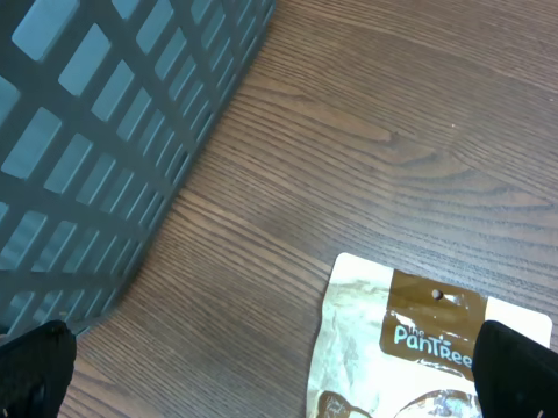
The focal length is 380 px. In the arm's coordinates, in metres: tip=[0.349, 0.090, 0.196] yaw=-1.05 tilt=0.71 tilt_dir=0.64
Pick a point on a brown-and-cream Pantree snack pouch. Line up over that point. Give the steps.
Brown-and-cream Pantree snack pouch: pixel (403, 319)
Where the gripper would land: (291, 319)
Error right in the picture ≈ 0.080 m
Error up in the picture ≈ 0.000 m
Picture right, in the arm's axes = (cos(yaw), sin(yaw)) = (cos(-1.05), sin(-1.05)) = (0.498, -0.867)
Picture up, in the arm's axes = (-sin(yaw), cos(yaw)) = (0.867, 0.498)
Move = error right × picture right + error up × picture up = 0.080 × (0.498, -0.867) + 0.000 × (0.867, 0.498) = (0.040, -0.069) m
Goal = tip + move = (0.349, 0.090) + (0.040, -0.069) = (0.389, 0.021) m
Length of the move = √(0.040² + (-0.069)²) = 0.080 m
Lined up already (within 0.02 m)? 0.080 ≥ 0.02, so no
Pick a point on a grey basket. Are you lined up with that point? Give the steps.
Grey basket: pixel (63, 94)
Where the gripper would land: (291, 319)
Error right in the picture ≈ -0.078 m
Error up in the picture ≈ 0.084 m
Picture right, in the arm's axes = (cos(yaw), sin(yaw)) = (cos(-1.05), sin(-1.05)) = (0.498, -0.867)
Picture up, in the arm's axes = (-sin(yaw), cos(yaw)) = (0.867, 0.498)
Move = error right × picture right + error up × picture up = -0.078 × (0.498, -0.867) + 0.084 × (0.867, 0.498) = (0.034, 0.109) m
Goal = tip + move = (0.349, 0.090) + (0.034, 0.109) = (0.383, 0.199) m
Length of the move = √(0.034² + 0.109²) = 0.114 m
Lined up (within 0.02 m)? 0.114 ≥ 0.02, so no
